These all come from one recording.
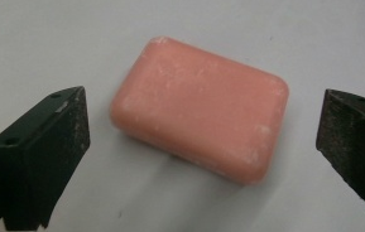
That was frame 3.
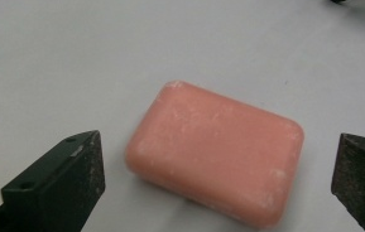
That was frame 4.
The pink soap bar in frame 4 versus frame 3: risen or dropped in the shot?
dropped
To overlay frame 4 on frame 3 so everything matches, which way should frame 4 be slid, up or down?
up
